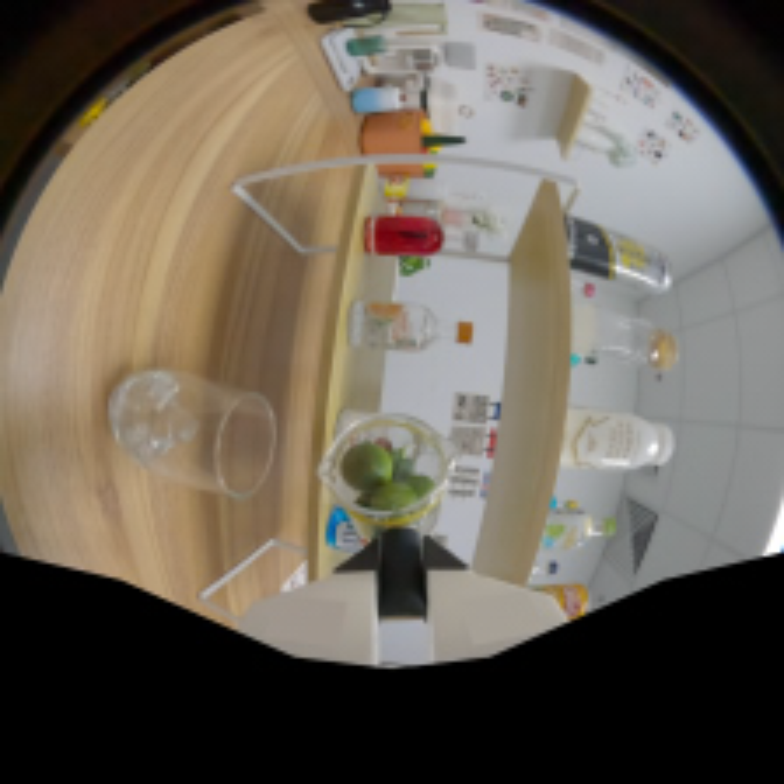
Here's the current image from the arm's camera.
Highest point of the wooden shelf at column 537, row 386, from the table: 32.2cm
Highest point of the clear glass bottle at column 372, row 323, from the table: 24.8cm
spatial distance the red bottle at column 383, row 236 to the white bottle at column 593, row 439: 24.1cm
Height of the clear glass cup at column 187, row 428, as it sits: 13.7cm
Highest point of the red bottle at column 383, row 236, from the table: 22.3cm
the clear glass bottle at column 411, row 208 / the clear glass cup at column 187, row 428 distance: 70.0cm
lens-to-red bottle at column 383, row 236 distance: 23.9cm
